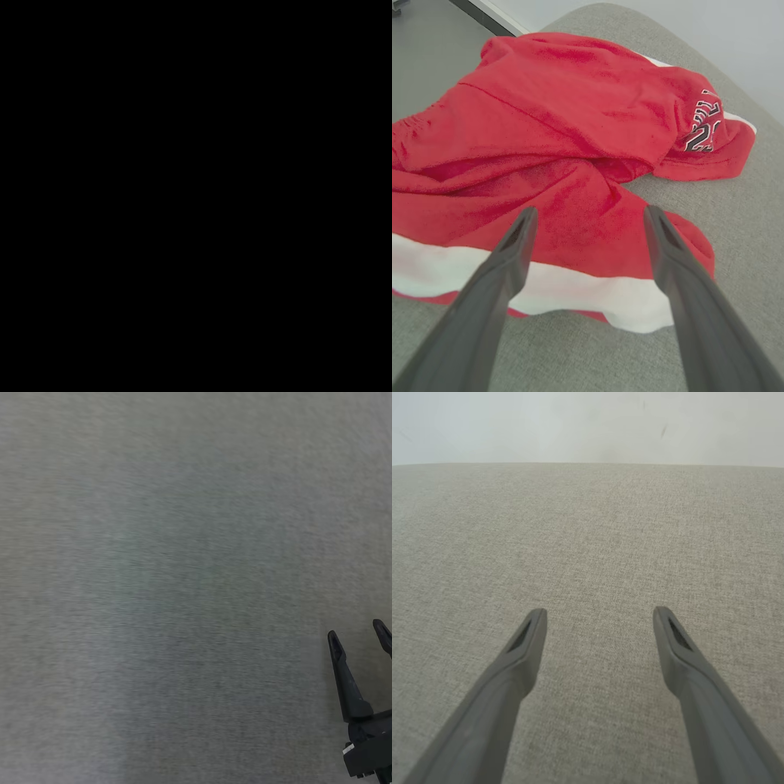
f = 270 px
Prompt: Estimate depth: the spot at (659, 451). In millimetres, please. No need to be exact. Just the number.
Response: 467

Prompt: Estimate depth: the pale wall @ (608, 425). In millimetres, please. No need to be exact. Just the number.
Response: 472

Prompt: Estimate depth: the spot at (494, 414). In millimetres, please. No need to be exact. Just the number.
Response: 534

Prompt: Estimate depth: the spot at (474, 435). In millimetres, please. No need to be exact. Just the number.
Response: 576

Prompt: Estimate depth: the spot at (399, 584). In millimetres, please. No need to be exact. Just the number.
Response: 184

